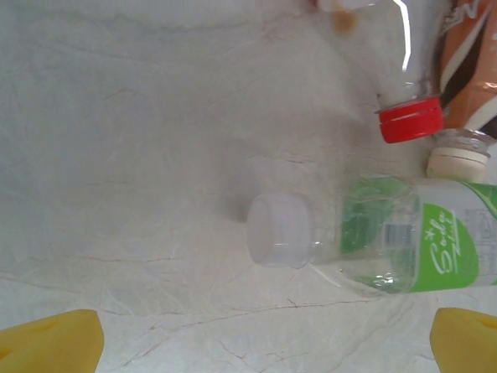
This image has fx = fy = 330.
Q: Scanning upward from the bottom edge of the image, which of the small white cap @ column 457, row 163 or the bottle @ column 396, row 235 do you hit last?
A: the small white cap
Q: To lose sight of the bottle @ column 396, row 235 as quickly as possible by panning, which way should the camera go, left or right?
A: left
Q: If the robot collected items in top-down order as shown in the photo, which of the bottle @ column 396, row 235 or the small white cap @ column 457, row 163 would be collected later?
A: the bottle
